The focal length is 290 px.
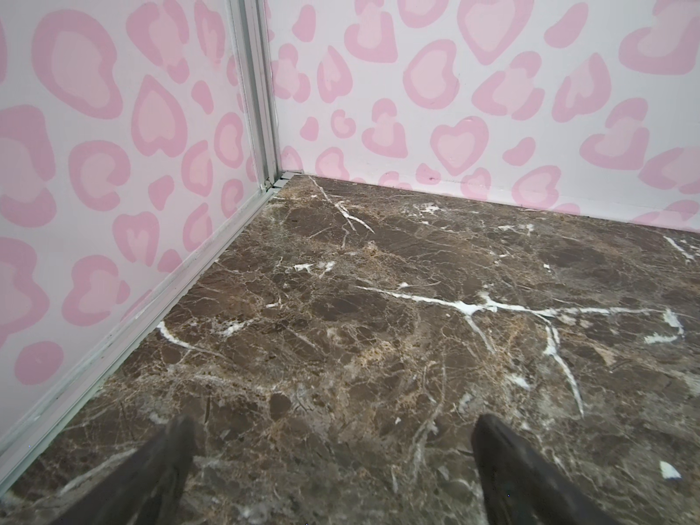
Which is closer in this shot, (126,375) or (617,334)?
(126,375)

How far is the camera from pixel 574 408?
0.210 meters

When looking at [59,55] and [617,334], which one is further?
[617,334]

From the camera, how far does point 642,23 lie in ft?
1.026

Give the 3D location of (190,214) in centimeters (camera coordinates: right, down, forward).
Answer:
(-20.7, -5.9, 37.0)

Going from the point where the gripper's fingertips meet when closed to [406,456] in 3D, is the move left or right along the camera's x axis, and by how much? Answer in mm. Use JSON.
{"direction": "right", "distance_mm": 39}

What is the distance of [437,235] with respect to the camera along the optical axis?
13.90 inches

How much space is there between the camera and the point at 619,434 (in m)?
0.199

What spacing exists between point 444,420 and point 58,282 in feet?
1.073

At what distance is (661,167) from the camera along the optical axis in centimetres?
37.6

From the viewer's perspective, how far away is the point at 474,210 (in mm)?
397

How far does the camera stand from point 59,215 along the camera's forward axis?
0.231 m

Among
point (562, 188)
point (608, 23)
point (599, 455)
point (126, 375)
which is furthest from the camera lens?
point (562, 188)

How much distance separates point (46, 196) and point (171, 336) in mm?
143

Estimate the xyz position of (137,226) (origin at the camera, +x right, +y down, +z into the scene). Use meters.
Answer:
(-0.227, -0.036, 0.301)

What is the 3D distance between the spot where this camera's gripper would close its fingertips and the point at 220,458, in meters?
0.126

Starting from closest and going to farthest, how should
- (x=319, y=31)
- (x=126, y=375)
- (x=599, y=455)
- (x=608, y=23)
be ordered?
(x=599, y=455) → (x=126, y=375) → (x=608, y=23) → (x=319, y=31)

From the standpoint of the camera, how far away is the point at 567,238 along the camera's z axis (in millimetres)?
355

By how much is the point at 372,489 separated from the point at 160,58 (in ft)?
1.311

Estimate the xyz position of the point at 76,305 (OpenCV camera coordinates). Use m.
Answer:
(-0.252, 0.037, 0.256)

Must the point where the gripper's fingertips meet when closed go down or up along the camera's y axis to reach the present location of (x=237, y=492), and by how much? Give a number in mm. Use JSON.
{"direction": "down", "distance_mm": 73}

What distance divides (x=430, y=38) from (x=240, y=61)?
24.9 cm

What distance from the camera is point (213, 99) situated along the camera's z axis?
371mm

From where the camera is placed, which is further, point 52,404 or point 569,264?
point 569,264

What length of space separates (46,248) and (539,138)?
53.6cm

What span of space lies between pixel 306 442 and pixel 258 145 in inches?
16.42

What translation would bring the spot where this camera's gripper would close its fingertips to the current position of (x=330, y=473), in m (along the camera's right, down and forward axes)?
(-0.006, 0.067, 0.079)
